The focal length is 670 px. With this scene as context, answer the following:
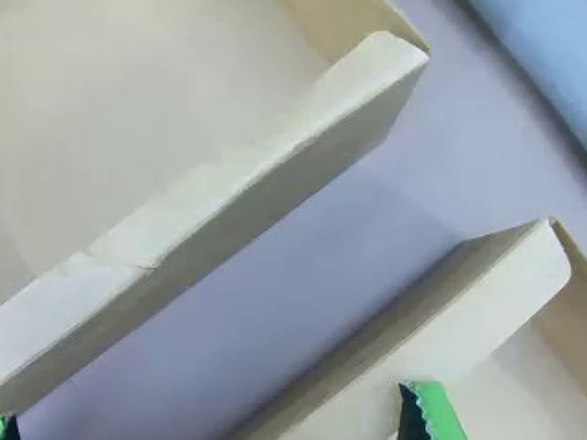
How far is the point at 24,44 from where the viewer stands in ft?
0.819

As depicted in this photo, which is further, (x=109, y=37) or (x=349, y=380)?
(x=109, y=37)

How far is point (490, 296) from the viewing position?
0.536 ft

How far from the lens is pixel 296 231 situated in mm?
244

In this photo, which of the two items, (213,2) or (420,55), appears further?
(213,2)

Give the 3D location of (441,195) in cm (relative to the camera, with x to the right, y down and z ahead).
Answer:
(5.6, -0.9, 24.7)

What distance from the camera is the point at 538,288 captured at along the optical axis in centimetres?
16.6

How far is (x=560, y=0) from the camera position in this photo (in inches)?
8.21

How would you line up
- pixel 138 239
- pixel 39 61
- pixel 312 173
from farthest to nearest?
pixel 39 61, pixel 312 173, pixel 138 239

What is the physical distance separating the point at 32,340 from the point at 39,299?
0.40 inches

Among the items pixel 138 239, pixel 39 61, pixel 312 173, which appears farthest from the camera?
pixel 39 61

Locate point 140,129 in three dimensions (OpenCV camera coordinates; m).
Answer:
(-0.058, -0.035, 0.247)

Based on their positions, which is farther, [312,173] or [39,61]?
[39,61]

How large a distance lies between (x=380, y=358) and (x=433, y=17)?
0.152 metres

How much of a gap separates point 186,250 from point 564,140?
0.535 ft

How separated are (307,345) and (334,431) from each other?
0.087 metres

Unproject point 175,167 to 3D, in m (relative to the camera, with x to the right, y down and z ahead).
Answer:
(-0.044, -0.020, 0.245)

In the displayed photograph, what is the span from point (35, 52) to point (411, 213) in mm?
162

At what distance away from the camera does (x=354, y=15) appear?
0.197m

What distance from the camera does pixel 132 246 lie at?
0.515 feet

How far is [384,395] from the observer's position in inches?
6.17

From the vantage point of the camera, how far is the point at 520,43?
23.6 centimetres

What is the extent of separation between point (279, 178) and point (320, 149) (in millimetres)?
14
